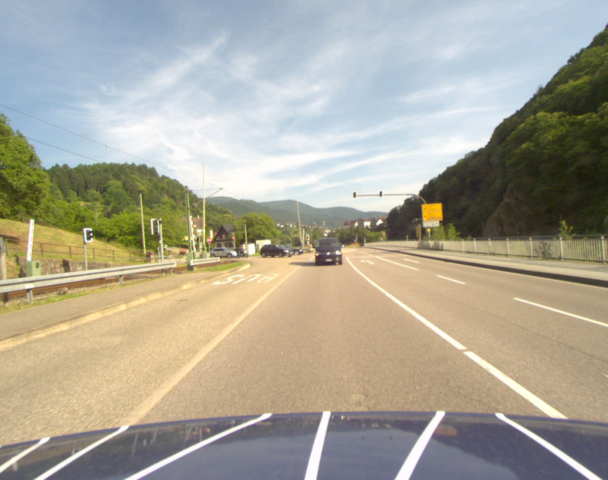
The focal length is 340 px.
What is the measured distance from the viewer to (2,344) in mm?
6013

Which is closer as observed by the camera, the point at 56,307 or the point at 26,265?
the point at 56,307

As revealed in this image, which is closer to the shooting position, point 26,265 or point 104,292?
point 104,292

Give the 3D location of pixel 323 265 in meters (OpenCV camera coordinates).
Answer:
(1.57, 1.86, 24.58)

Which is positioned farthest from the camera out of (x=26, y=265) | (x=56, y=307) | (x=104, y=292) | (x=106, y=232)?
(x=106, y=232)

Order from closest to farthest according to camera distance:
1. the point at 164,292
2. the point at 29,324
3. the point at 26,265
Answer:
the point at 29,324 < the point at 164,292 < the point at 26,265

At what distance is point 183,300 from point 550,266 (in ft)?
50.5

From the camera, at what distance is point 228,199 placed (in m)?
33.5

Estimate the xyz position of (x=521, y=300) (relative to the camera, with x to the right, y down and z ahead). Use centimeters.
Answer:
(593, 163, 870)

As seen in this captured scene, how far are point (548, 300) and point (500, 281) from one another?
4.25 meters

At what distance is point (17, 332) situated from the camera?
694 cm

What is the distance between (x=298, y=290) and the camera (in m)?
12.3

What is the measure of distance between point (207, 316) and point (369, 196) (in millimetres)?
32670

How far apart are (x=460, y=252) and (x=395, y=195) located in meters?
12.4

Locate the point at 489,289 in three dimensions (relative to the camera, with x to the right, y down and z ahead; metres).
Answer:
(6.21, 1.64, 10.75)

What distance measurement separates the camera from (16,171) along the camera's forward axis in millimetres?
22290

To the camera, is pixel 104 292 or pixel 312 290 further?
pixel 104 292

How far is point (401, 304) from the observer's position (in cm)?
873

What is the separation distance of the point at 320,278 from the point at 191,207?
2251 cm

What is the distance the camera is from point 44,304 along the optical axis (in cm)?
1035

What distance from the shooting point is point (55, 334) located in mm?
6848

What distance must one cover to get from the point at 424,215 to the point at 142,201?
33.8 meters

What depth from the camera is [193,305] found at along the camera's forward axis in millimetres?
9877
